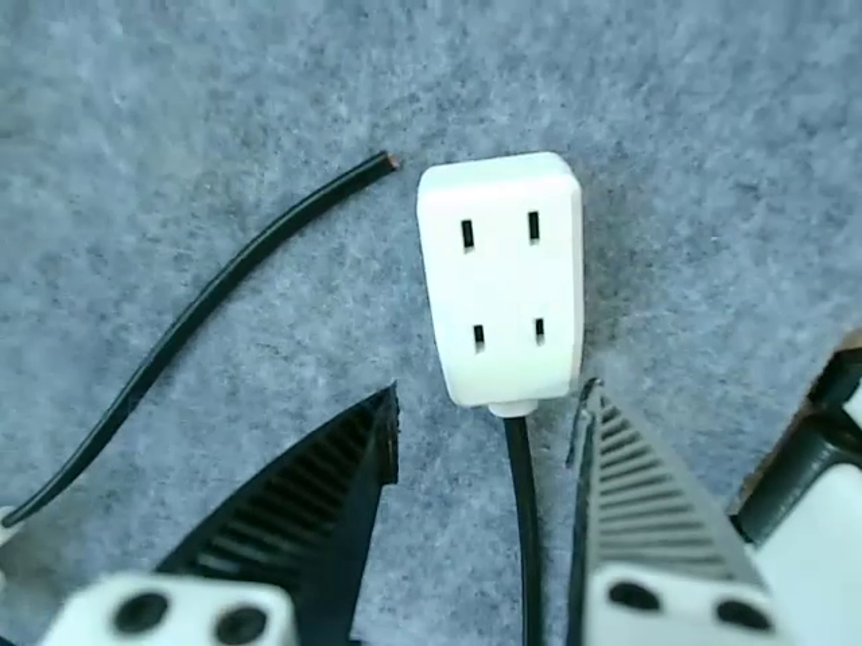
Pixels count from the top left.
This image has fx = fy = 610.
Looking at the picture, what's the actual width of the white outlet socket at (501, 276)? (in mm) No need to be exact.
Answer: 29mm wide.
How far off is the white outlet socket at (501, 276) from whoever took this picture? (in mm) No need to be exact.
Answer: The camera is 112mm from the white outlet socket at (501, 276).
Quick question, how long is the white outlet socket at (501, 276)? (in mm) No need to be exact.
Answer: Estimated 54mm.
